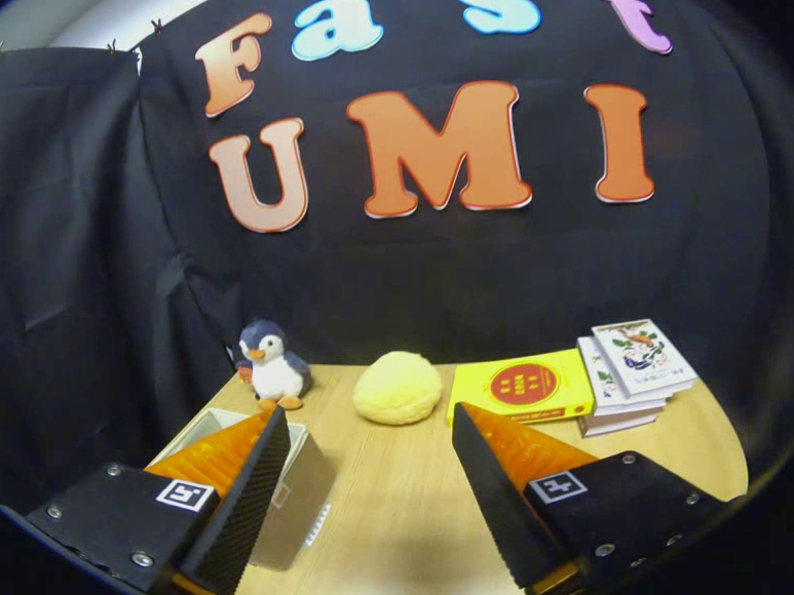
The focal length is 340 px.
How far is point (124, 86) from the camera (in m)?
0.767
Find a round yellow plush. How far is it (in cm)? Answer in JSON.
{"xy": [397, 390], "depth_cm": 55.9}
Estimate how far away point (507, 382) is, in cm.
57.9
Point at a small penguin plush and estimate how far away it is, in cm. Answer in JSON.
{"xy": [278, 377], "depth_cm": 67.4}
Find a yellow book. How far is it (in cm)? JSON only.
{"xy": [534, 387], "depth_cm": 53.9}
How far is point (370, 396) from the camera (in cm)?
56.8
